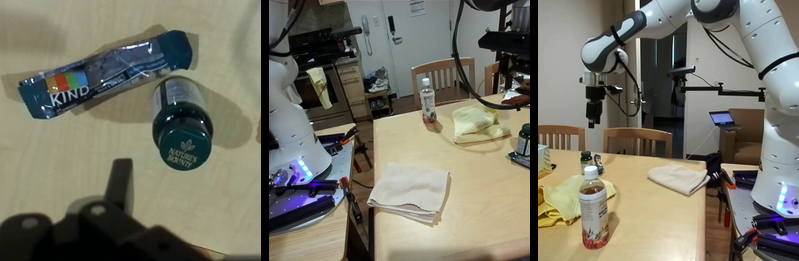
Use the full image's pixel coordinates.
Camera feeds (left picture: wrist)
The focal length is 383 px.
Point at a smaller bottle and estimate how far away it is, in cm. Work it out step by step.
Location: (186, 125)
Opposite edges: (152, 123), (212, 123)
Size in pixels = 212 - 152 = 60 px
Physical size ~ 4.7 cm
Distance = focal length * physical size / size in pixels = 383 * 4.7 / 60 = 30.0 cm
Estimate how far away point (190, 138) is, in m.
0.281
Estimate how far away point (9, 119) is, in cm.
38.7
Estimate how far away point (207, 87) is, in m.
0.381
